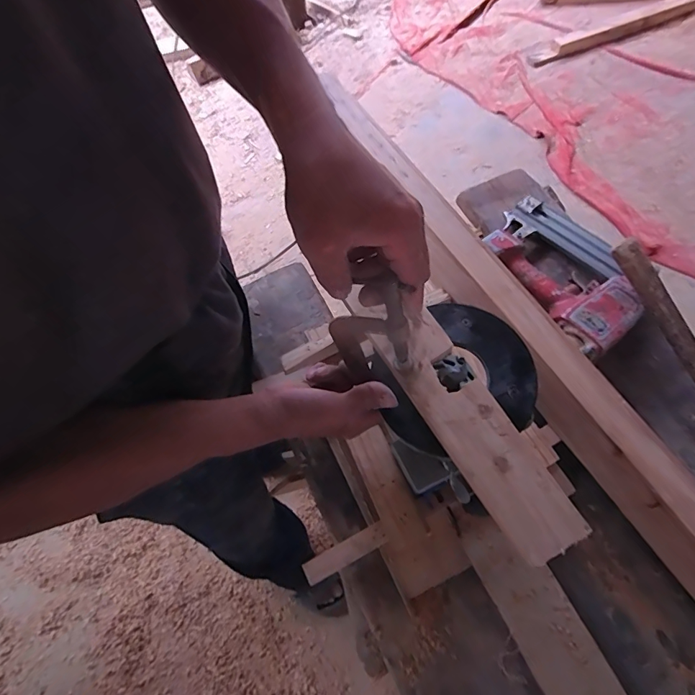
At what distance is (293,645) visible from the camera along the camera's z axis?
1.029 m

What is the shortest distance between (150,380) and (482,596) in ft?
1.498

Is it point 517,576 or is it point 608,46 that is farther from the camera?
point 608,46

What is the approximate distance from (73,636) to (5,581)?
0.817ft

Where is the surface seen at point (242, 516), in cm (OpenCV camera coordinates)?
(-15.9, 25.6, 63.7)

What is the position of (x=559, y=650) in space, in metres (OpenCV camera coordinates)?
(0.508, 0.725, 1.010)

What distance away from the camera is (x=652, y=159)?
167.6 cm

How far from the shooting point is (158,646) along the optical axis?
104.0cm

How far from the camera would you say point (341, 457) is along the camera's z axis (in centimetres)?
57.2

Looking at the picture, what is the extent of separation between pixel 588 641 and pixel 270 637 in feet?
2.487

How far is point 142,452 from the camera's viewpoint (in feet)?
1.094

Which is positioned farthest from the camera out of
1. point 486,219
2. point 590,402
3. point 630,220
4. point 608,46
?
point 608,46

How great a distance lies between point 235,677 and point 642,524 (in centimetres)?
97.9

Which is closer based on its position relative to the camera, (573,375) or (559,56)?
(573,375)

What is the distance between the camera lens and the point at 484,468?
1.165 feet

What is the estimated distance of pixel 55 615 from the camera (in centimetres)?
106.3

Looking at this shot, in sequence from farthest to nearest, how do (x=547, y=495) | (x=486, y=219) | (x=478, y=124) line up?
(x=478, y=124) → (x=486, y=219) → (x=547, y=495)

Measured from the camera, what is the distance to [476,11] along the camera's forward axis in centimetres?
225.1

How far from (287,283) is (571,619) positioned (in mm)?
1031

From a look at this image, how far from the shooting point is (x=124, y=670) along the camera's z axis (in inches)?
39.96

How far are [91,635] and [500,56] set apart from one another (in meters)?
2.705

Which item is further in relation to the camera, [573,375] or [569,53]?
[569,53]

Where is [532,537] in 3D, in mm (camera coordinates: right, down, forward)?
(146, 149, 332)
